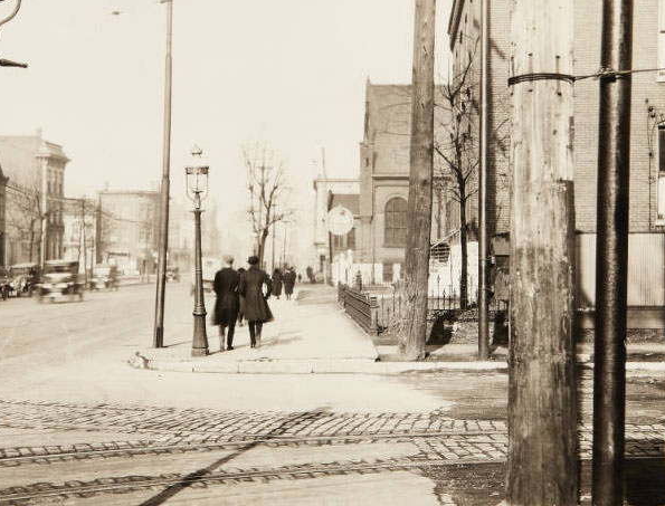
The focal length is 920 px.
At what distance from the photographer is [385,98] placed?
218 feet

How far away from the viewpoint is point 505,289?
20974 mm

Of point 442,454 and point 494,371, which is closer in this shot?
point 442,454

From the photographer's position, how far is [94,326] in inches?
1063

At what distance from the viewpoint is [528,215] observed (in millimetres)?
4988

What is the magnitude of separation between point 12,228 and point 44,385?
6595 cm

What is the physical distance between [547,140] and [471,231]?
24973 millimetres

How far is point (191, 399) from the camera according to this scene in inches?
495

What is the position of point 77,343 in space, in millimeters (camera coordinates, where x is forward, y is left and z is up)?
(21420, 5984, -2127)

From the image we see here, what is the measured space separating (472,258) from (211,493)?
78.9 ft

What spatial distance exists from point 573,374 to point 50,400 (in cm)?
911

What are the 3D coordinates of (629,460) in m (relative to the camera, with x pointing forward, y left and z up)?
(8.16, -2.58, -1.81)

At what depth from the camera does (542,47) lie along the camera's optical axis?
16.3 ft

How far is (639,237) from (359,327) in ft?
25.0

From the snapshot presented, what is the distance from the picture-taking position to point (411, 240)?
648 inches

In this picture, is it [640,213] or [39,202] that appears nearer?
[640,213]

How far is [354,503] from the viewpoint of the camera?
6767mm

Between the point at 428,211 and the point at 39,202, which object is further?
the point at 39,202

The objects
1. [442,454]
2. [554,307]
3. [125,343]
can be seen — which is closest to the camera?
[554,307]

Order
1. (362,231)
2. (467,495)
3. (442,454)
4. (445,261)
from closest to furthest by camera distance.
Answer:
(467,495) → (442,454) → (445,261) → (362,231)

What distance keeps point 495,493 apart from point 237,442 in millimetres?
3131

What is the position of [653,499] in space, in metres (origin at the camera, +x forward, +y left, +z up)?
(6.77, -2.31, -1.78)

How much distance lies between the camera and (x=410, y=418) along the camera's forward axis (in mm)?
10795
